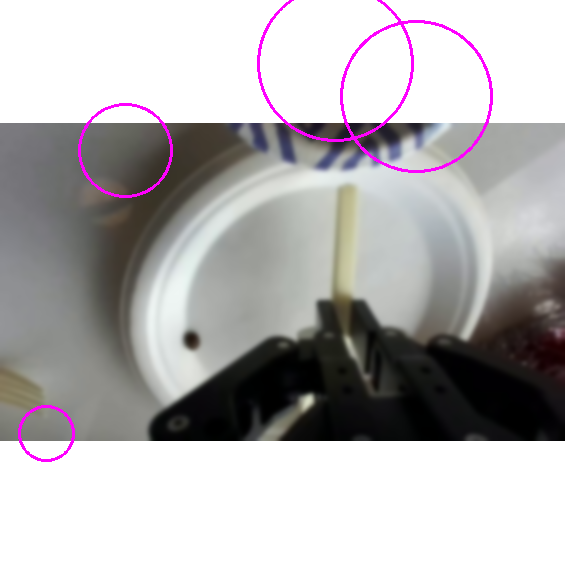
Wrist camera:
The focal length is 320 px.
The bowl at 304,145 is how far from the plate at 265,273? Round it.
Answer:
Around 3 inches.
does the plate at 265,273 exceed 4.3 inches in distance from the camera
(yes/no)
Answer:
Yes.
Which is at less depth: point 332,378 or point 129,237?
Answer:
Point 332,378.
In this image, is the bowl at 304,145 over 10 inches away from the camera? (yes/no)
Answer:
No.
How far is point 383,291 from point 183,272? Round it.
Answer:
Around 5 inches.
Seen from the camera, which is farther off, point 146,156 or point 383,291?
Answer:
Point 383,291.
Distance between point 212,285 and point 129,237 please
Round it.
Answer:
Around 2 inches.
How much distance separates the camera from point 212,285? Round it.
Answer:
Around 7 inches.
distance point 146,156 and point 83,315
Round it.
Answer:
Around 4 inches.
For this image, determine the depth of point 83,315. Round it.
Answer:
Around 7 inches.
